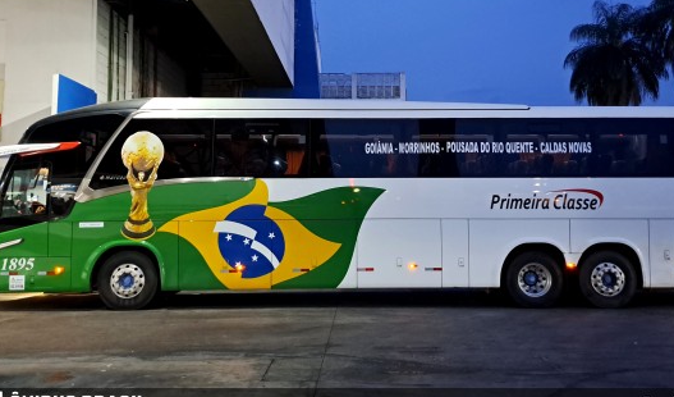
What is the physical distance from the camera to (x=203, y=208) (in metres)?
10.5

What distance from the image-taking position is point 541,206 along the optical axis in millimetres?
10522

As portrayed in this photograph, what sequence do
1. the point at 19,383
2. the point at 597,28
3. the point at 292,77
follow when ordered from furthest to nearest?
the point at 597,28
the point at 292,77
the point at 19,383

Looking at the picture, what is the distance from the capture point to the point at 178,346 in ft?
26.1

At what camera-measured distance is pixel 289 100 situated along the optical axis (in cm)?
1070

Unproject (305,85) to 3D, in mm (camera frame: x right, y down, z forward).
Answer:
(-1466, -5220, 28953)

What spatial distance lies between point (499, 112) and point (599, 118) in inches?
67.1

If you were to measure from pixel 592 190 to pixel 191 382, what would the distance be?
7404 millimetres

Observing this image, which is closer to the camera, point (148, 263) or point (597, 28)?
point (148, 263)

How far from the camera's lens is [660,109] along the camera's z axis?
35.0ft

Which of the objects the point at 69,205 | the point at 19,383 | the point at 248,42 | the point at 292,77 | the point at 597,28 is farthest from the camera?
the point at 597,28

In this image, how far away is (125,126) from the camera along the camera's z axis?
1046cm

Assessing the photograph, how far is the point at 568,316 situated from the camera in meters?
9.84

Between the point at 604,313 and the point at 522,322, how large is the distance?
1.74 meters

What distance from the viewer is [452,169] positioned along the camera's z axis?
10.6m

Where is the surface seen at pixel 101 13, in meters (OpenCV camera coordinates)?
(-6.58, -5.18, 17.77)

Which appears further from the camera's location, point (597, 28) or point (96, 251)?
point (597, 28)

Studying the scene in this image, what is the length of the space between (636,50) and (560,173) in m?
30.4

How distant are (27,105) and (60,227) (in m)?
8.12

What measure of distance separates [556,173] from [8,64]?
14.4 meters

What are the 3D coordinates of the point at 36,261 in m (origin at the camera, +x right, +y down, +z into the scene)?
(-4.87, 1.02, 10.42)

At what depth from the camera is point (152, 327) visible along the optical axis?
9.27 metres
